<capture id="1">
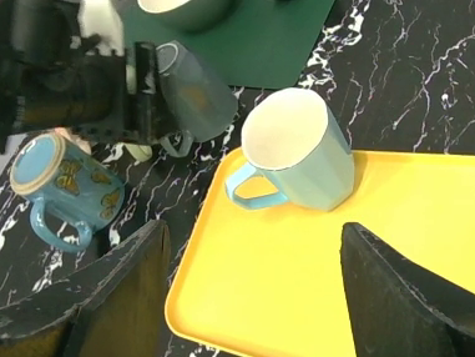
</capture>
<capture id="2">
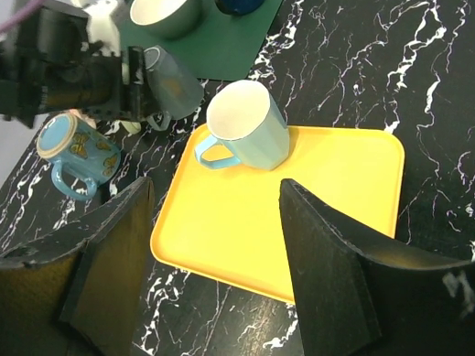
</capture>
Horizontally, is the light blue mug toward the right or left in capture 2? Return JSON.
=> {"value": "left"}
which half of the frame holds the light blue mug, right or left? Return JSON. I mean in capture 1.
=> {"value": "left"}
